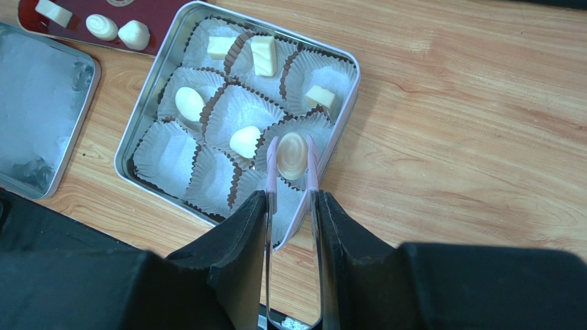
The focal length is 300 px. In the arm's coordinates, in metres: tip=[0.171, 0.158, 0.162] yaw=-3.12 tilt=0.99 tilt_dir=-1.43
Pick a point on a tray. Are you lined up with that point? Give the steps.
Tray: pixel (39, 126)
Where the gripper would land if lowered vertically: (317, 195)
Offset right in the picture ~ -0.343 m
Offset up in the picture ~ 0.085 m
Picture right, in the arm's axes = (cos(yaw), sin(yaw)) = (cos(-3.12), sin(-3.12)) = (-1.000, -0.022)
Picture up, in the arm's axes = (-sin(yaw), cos(yaw)) = (0.022, -1.000)
Move = offset right * picture right + offset up * picture up = -0.343 * (-1.000, -0.022) + 0.085 * (0.022, -1.000) = (0.345, -0.077) m
New position = tip + move = (0.171, 0.158) + (0.345, -0.077) = (0.516, 0.081) m
Distance to move = sqrt(0.345**2 + (-0.077)**2) = 0.353 m
Lined up (within 0.02 m)? 0.353 >= 0.02, so no
